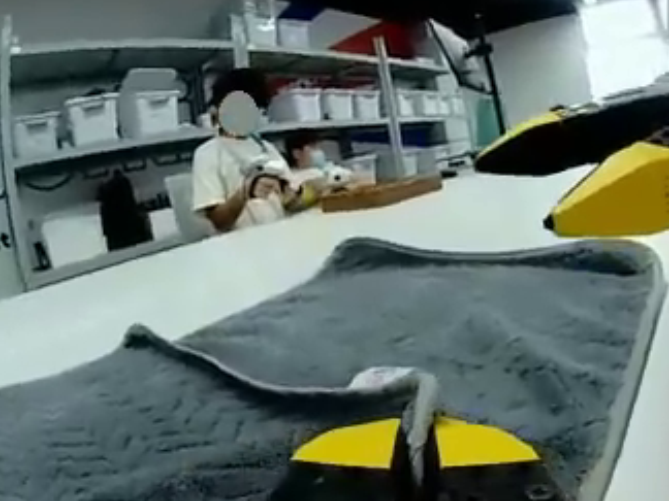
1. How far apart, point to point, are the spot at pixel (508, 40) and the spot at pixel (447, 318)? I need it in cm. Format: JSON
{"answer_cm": 595.2}
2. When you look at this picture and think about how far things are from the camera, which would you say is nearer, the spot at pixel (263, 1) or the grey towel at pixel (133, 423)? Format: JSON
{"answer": "grey towel at pixel (133, 423)"}
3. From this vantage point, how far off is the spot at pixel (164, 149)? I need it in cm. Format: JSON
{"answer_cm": 262.9}
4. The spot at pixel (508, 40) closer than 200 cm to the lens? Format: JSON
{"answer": false}
